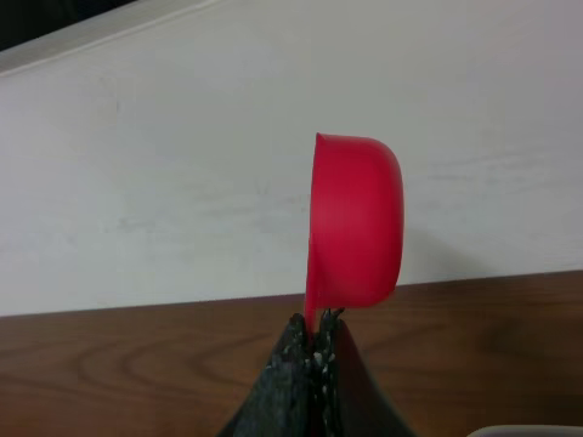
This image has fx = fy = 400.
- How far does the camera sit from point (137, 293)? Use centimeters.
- About 59.7 centimeters.
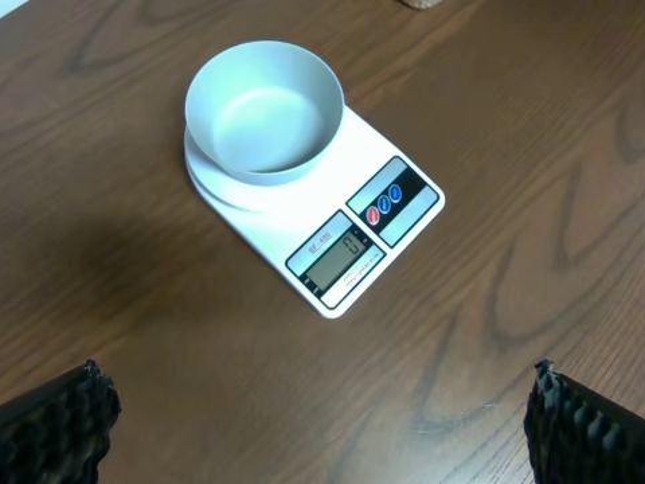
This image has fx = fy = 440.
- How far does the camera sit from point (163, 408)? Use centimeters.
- About 33.5 centimeters.
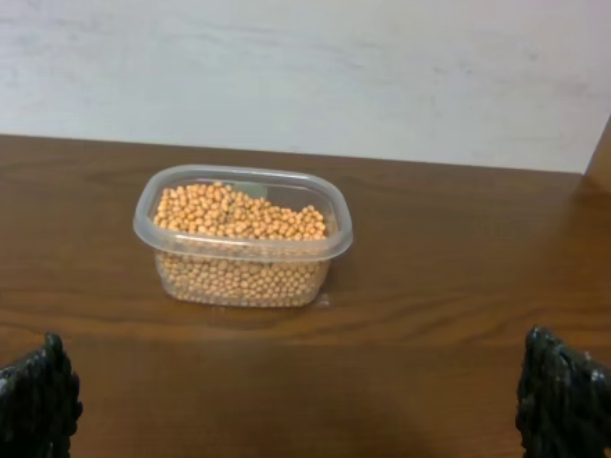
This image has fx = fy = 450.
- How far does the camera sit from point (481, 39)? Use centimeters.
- About 58.1 centimeters.
